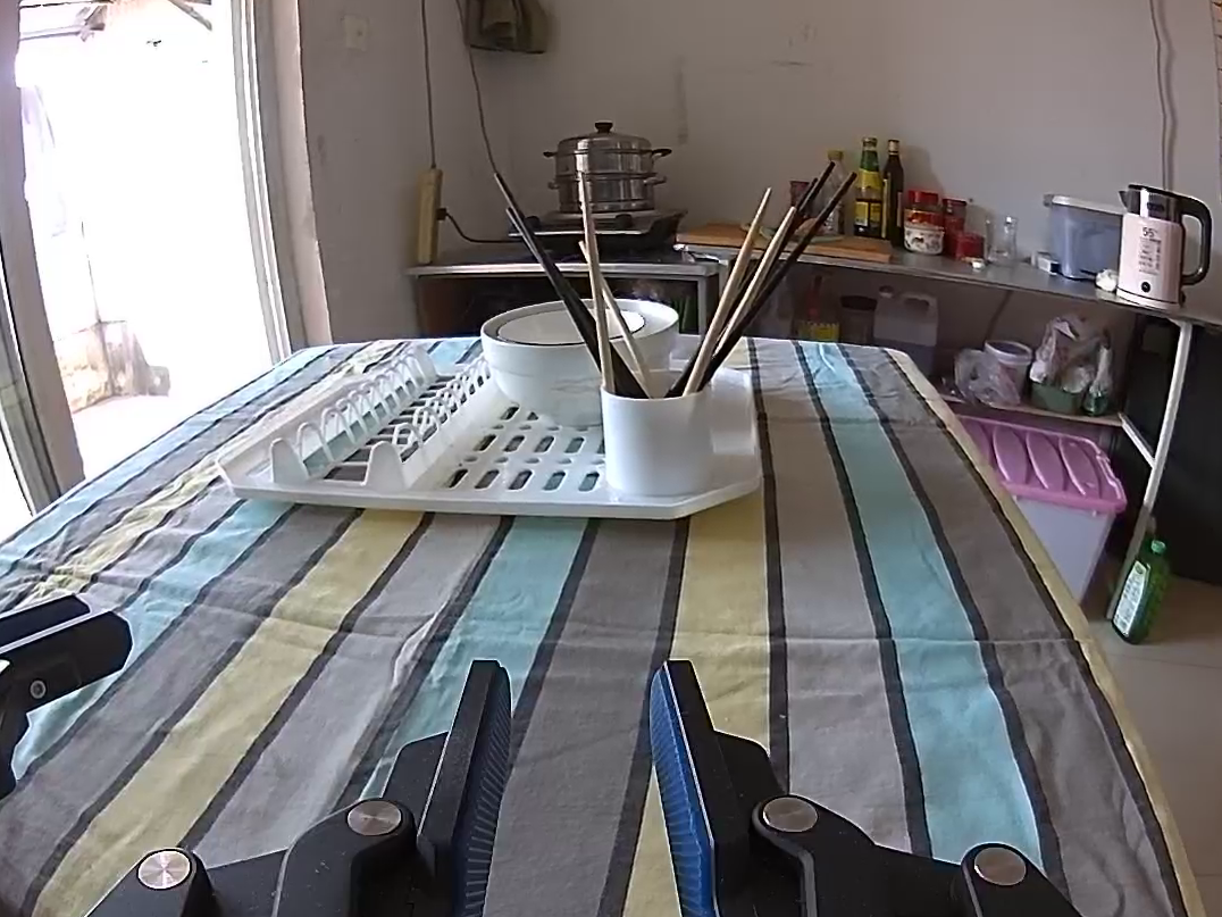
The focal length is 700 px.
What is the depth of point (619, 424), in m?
0.406
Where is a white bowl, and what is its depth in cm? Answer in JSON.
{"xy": [537, 358], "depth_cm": 48.8}
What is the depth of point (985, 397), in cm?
144.1
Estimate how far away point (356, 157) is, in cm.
134.6
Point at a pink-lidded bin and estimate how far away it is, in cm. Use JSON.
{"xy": [1062, 481], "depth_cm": 121.0}
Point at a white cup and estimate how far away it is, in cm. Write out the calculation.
Location: (658, 446)
Opposite edges: (605, 445), (713, 444)
Apparent size = √((713 - 605)² + (445 - 444)²) = 108 px
Physical size ≈ 6.4 cm
Depth = focal length × physical size / apparent size = 700 × 6.4 / 108 = 41.5 cm
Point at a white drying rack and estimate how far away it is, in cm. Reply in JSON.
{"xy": [411, 419], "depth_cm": 58.1}
